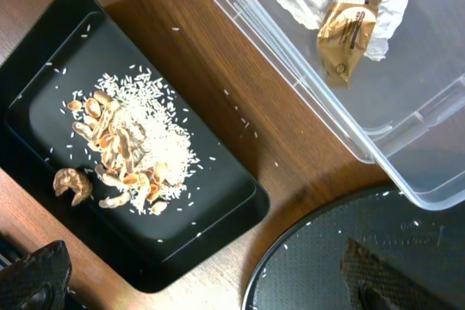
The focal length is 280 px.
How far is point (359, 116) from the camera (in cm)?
27.6
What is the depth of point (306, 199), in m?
0.311
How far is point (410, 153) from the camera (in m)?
0.285
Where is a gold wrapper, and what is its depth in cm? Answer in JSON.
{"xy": [350, 21], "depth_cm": 22.5}
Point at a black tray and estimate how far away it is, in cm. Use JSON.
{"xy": [16, 125], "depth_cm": 30.5}
